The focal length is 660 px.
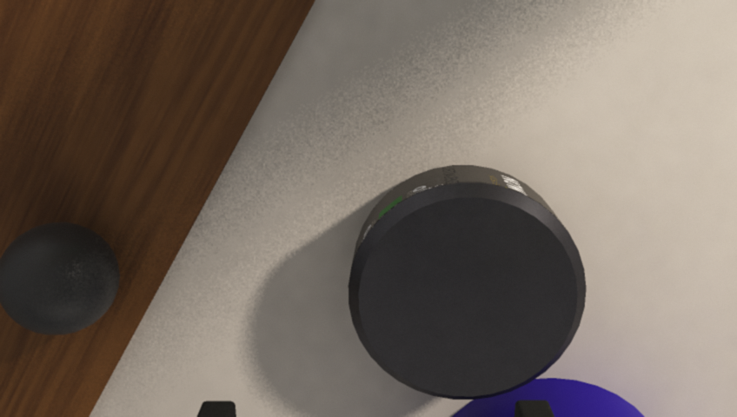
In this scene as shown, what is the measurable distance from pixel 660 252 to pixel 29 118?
0.25m

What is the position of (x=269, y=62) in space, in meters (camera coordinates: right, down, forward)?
(-0.037, -0.054, 0.243)

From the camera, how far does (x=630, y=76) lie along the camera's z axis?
0.24 m

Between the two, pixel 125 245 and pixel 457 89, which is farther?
pixel 125 245

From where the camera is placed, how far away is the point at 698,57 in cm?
23.7

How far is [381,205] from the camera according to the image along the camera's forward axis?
0.24 m

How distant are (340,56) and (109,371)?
0.17 metres

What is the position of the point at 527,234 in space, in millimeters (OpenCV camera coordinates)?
(54, 9, 223)

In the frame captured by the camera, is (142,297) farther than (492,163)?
Yes

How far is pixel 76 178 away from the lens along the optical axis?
0.26 metres

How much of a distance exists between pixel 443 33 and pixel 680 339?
158 mm

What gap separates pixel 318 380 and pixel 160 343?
2.76 inches

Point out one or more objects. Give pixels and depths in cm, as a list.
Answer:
- can [465, 283]: 23.0 cm
- ball [58, 278]: 23.0 cm

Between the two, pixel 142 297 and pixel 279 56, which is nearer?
pixel 279 56

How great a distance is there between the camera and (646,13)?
0.23 m

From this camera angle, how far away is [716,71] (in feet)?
0.78

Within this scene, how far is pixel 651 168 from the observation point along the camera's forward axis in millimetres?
250

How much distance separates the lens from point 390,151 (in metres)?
0.25
